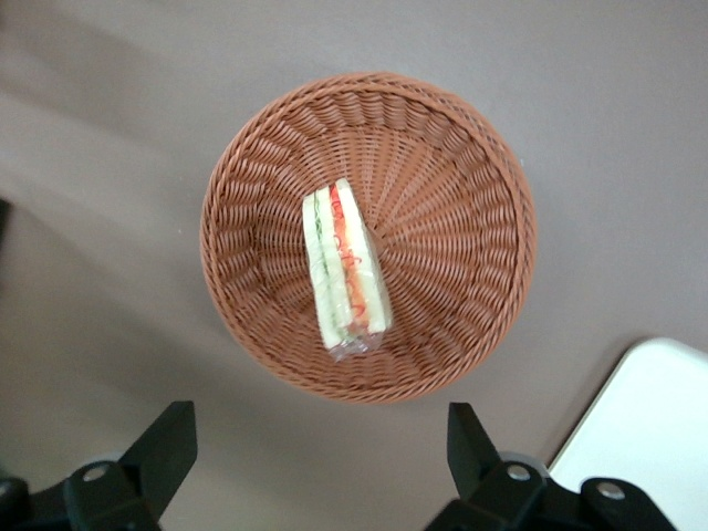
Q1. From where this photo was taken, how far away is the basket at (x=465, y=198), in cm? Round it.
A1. It's 40 cm away.

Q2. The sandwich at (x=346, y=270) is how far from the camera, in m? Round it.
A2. Around 0.33 m.

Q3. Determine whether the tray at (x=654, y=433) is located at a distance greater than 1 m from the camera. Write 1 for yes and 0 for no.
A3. 0

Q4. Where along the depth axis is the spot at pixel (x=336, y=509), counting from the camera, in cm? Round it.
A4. Depth: 51 cm.

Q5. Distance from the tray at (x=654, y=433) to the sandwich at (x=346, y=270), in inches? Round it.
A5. approx 15 in

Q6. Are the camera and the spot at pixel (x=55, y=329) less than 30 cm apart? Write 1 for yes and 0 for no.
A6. 0

